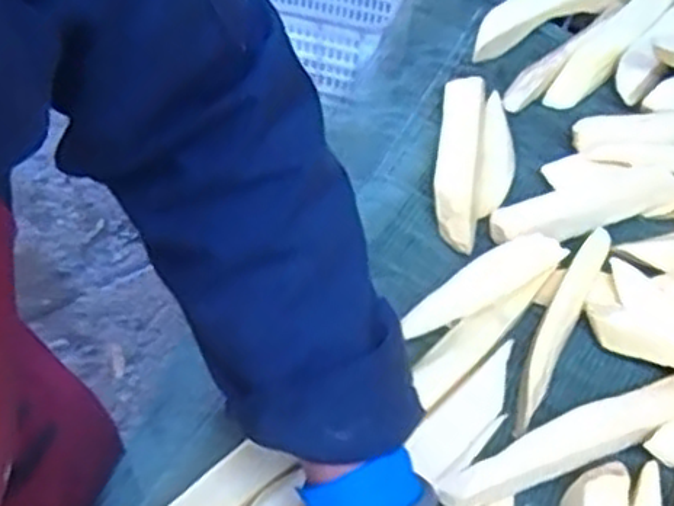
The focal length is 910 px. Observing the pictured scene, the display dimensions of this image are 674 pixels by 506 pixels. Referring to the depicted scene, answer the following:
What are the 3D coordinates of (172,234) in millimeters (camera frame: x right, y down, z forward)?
(-76, -8, 417)

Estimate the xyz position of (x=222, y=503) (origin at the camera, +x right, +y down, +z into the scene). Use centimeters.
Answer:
(-6.3, 13.9, 50.4)

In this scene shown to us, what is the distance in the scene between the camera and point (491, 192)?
2.241 feet

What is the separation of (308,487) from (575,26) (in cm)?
56.6

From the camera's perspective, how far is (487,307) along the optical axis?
24.06 inches

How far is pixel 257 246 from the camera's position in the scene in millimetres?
414

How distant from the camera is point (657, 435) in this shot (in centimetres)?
57.1

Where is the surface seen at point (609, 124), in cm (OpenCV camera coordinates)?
(22.0, -10.4, 73.2)

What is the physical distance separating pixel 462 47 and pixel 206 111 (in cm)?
46.4

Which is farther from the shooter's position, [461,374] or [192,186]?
[461,374]

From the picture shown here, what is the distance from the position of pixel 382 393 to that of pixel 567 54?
0.43 m

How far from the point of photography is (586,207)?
674 millimetres

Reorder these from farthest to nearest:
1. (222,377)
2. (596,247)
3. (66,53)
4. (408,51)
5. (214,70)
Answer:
1. (408,51)
2. (596,247)
3. (222,377)
4. (214,70)
5. (66,53)

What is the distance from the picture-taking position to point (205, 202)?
0.40 m

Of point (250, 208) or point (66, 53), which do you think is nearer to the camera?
point (66, 53)

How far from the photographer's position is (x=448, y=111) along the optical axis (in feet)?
2.35

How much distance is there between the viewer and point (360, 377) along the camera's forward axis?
1.425 ft

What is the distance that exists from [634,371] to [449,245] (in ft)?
0.51

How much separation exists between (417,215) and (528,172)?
0.10m

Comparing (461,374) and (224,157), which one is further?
(461,374)

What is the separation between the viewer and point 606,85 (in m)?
0.78

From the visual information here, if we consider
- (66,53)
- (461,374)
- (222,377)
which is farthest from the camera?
(461,374)

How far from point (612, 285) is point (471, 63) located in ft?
0.81
